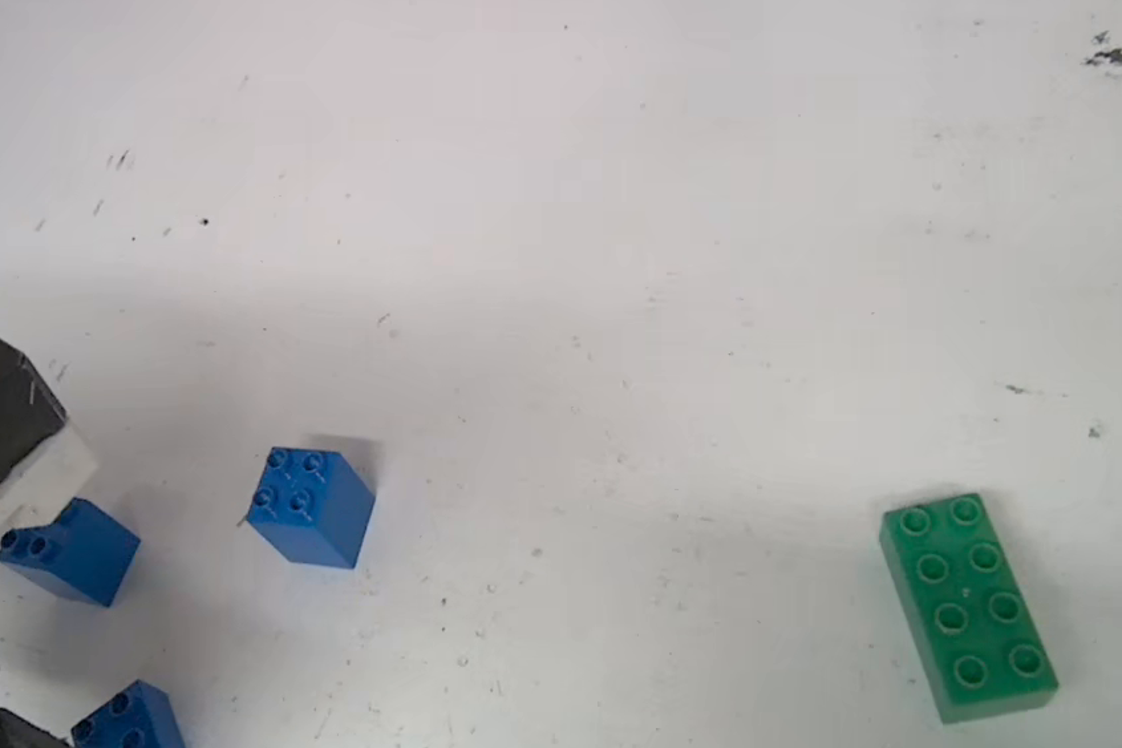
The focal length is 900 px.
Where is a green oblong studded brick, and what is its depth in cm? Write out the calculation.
Position in the image: (983, 654)
Edge pixels: (910, 627), (1019, 589)
Span in pixels = √((1019 - 910)² + (627 - 589)²) = 115 px
True span ≈ 3.4 cm
Distance = focal length · true span / span in pixels = 900 · 3.4 / 115 = 26.6 cm
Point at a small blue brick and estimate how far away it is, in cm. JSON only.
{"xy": [133, 736], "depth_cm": 33.6}
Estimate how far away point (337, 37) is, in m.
0.567
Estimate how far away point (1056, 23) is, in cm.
41.8
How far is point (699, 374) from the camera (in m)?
0.376
